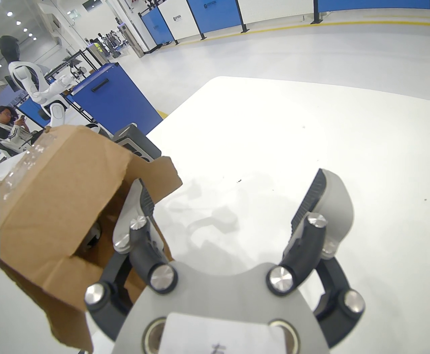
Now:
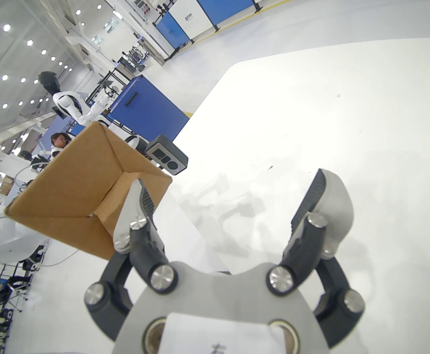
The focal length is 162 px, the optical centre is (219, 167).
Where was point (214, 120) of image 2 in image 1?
[192, 125]
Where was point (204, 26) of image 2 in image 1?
[190, 31]
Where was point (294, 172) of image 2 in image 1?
[265, 187]
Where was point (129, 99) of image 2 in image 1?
[98, 85]
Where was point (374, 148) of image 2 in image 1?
hidden
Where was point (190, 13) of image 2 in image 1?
[179, 15]
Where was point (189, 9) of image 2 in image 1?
[179, 11]
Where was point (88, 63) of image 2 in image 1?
[57, 36]
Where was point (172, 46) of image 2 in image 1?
[154, 41]
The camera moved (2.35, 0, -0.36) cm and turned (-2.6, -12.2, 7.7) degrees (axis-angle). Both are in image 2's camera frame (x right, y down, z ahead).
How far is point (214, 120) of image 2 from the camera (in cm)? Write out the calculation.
Match in image 1: (192, 125)
Lens distortion: small
Without the rotation = (192, 125) rotated by (2.6, 12.2, -7.7) degrees = (221, 119)
Parallax in x = 221 - 214 = 7 px, too small to triangulate
Estimated depth ≈ 57.1 cm
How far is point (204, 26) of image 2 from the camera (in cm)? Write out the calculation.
Match in image 1: (190, 31)
Lens distortion: too large to triangulate
Estimated depth ≈ 399.3 cm
